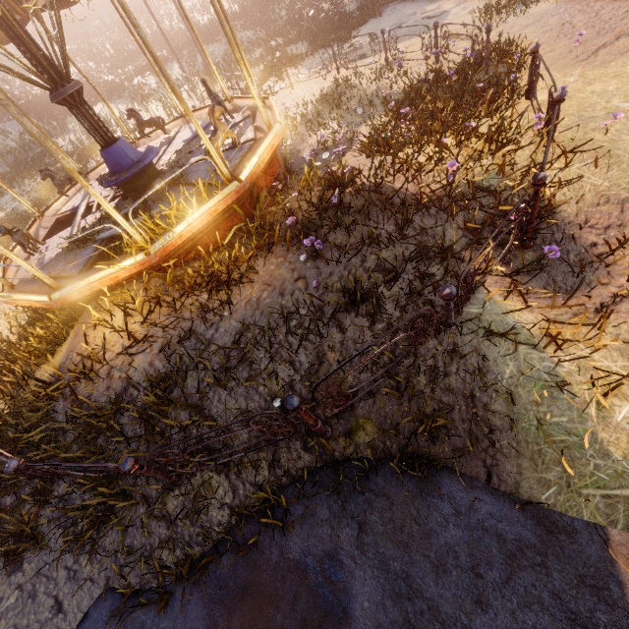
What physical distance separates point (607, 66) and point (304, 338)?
314 inches

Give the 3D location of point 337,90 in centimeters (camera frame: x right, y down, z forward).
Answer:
(78, -755, 1062)

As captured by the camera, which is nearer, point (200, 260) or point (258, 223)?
point (200, 260)

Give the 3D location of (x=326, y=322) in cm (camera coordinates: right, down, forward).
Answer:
(17, 11, 431)

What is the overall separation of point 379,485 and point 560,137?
6041 mm

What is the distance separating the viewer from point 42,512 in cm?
451

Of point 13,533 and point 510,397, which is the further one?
point 13,533

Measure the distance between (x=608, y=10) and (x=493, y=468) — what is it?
432 inches

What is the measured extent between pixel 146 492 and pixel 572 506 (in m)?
4.81

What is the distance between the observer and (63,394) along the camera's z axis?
4562 mm

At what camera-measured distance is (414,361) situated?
11.6ft

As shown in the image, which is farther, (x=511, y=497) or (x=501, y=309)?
(x=501, y=309)

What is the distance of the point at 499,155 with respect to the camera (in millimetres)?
5113

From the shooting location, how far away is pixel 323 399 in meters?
3.45

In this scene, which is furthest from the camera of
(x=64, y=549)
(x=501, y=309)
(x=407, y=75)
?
(x=407, y=75)

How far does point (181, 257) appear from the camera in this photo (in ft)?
19.9

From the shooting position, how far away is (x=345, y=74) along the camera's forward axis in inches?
444

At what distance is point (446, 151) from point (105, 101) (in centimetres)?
1018

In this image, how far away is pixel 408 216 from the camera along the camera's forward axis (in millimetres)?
4871

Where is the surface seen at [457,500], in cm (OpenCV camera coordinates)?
(154, 200, 338)

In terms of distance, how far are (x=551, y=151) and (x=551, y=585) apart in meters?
5.75

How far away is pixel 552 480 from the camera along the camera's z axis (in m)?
3.09

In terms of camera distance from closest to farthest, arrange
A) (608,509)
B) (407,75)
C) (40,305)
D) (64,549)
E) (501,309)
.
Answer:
(608,509) → (501,309) → (64,549) → (40,305) → (407,75)
